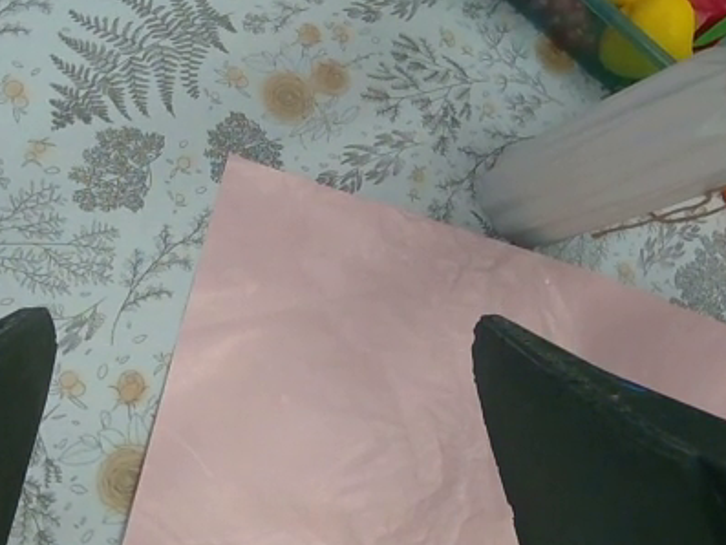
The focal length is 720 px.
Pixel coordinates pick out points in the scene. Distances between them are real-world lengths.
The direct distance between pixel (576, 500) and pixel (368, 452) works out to 41cm.
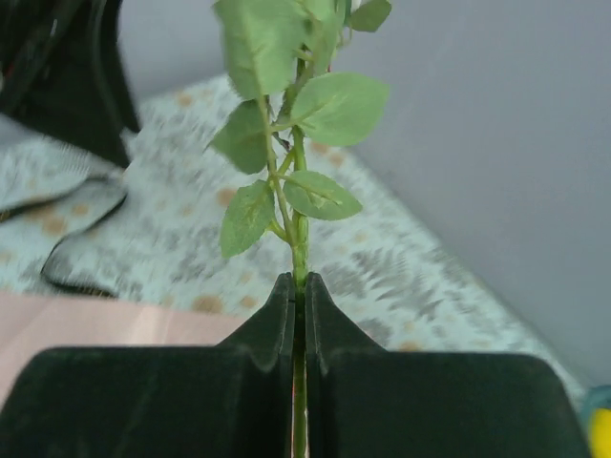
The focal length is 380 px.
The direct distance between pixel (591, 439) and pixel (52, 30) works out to 64cm.
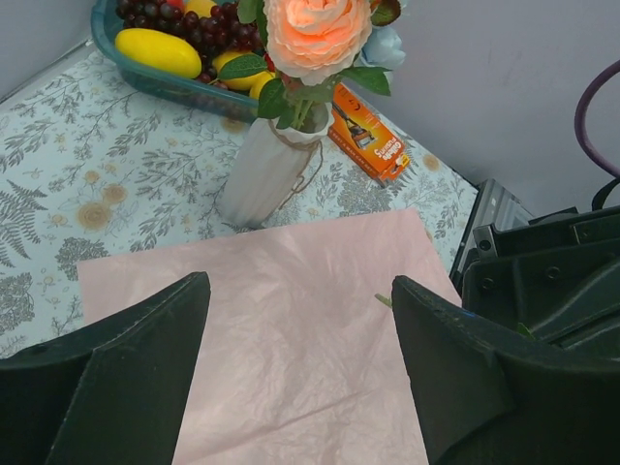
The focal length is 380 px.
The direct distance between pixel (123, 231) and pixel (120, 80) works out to 25cm.
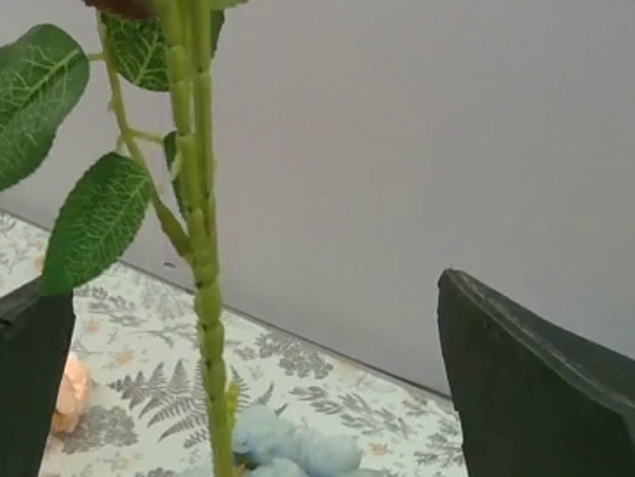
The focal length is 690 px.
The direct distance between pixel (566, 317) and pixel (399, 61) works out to 23cm.
